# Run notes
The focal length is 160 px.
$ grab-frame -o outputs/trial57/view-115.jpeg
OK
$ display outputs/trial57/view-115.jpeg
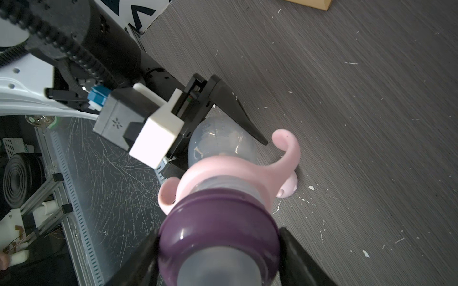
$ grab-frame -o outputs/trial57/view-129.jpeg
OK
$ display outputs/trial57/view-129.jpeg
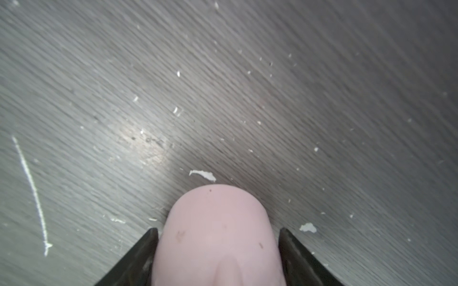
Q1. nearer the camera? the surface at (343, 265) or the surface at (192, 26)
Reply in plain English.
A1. the surface at (192, 26)

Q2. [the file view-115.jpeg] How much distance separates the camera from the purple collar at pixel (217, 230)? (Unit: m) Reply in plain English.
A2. Estimated at 0.073 m.

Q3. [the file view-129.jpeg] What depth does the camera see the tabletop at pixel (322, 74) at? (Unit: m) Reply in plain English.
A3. Maybe 0.081 m.

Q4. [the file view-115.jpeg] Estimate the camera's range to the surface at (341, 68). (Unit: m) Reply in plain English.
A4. 0.316 m from the camera.

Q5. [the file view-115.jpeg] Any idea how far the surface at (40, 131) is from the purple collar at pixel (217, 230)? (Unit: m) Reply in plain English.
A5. 0.927 m or so.

